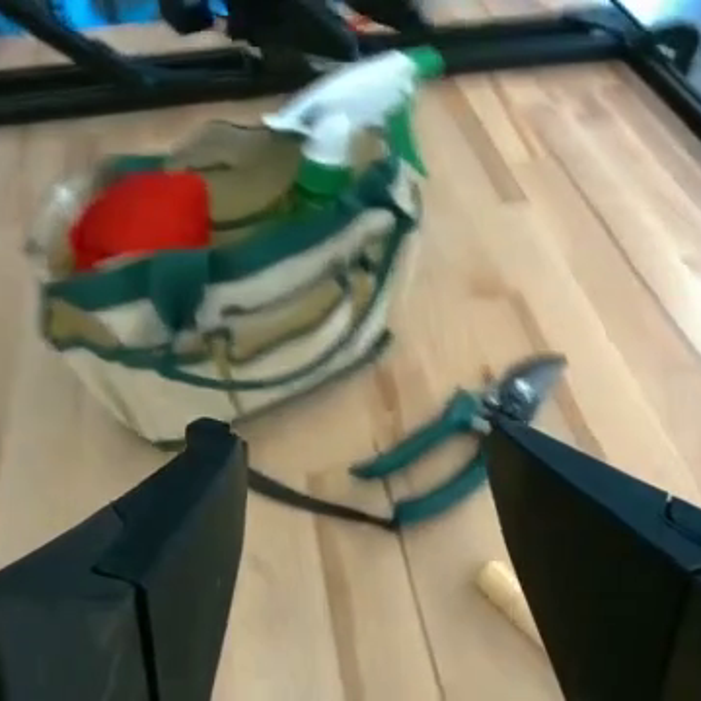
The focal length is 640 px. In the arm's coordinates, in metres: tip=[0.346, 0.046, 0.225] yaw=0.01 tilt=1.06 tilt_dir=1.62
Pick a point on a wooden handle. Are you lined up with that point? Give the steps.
Wooden handle: pixel (495, 577)
Spot straight below the gripper: below the picture
Error right in the picture ≈ 0.060 m
Error up in the picture ≈ 0.060 m
Picture right, in the arm's axes = (cos(yaw), sin(yaw)) = (cos(0.01), sin(0.01)) = (1.000, 0.010)
Picture up, in the arm's axes = (-sin(yaw), cos(yaw)) = (-0.010, 1.000)
Move = error right * picture right + error up * picture up = 0.060 * (1.000, 0.010) + 0.060 * (-0.010, 1.000) = (0.059, 0.061) m
Target = tip + move = (0.346, 0.046) + (0.059, 0.061) = (0.405, 0.107) m
Length of the move = sqrt(0.059^2 + 0.061^2) = 0.085 m
Lined up (within 0.02 m)? 0.085 >= 0.02, so no
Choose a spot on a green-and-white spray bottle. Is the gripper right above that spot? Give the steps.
Green-and-white spray bottle: pixel (357, 100)
Spot straight below the gripper: below the picture
Error right in the picture ≈ 0.001 m
Error up in the picture ≈ 0.222 m
Picture right, in the arm's axes = (cos(yaw), sin(yaw)) = (cos(0.01), sin(0.01)) = (1.000, 0.010)
Picture up, in the arm's axes = (-sin(yaw), cos(yaw)) = (-0.010, 1.000)
Move = error right * picture right + error up * picture up = 0.001 * (1.000, 0.010) + 0.222 * (-0.010, 1.000) = (-0.001, 0.222) m
Target = tip + move = (0.346, 0.046) + (-0.001, 0.222) = (0.345, 0.268) m
Length of the move = sqrt((-0.001)^2 + 0.222^2) = 0.222 m
Lined up (within 0.02 m)? 0.222 >= 0.02, so no
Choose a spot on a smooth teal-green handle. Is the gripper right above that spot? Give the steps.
Smooth teal-green handle: pixel (452, 421)
Spot straight below the gripper: below the picture
Error right in the picture ≈ 0.050 m
Error up in the picture ≈ 0.151 m
Picture right, in the arm's axes = (cos(yaw), sin(yaw)) = (cos(0.01), sin(0.01)) = (1.000, 0.010)
Picture up, in the arm's axes = (-sin(yaw), cos(yaw)) = (-0.010, 1.000)
Move = error right * picture right + error up * picture up = 0.050 * (1.000, 0.010) + 0.151 * (-0.010, 1.000) = (0.048, 0.151) m
Target = tip + move = (0.346, 0.046) + (0.048, 0.151) = (0.394, 0.197) m
Length of the move = sqrt(0.048^2 + 0.151^2) = 0.158 m
Lined up (within 0.02 m)? 0.158 >= 0.02, so no
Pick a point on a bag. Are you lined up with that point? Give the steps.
Bag: pixel (201, 332)
Spot straight below the gripper: below the picture
Error right in the picture ≈ -0.072 m
Error up in the picture ≈ 0.127 m
Picture right, in the arm's axes = (cos(yaw), sin(yaw)) = (cos(0.01), sin(0.01)) = (1.000, 0.010)
Picture up, in the arm's axes = (-sin(yaw), cos(yaw)) = (-0.010, 1.000)
Move = error right * picture right + error up * picture up = -0.072 * (1.000, 0.010) + 0.127 * (-0.010, 1.000) = (-0.073, 0.126) m
Target = tip + move = (0.346, 0.046) + (-0.073, 0.126) = (0.273, 0.172) m
Length of the move = sqrt((-0.073)^2 + 0.126^2) = 0.146 m
Lined up (within 0.02 m)? 0.146 >= 0.02, so no
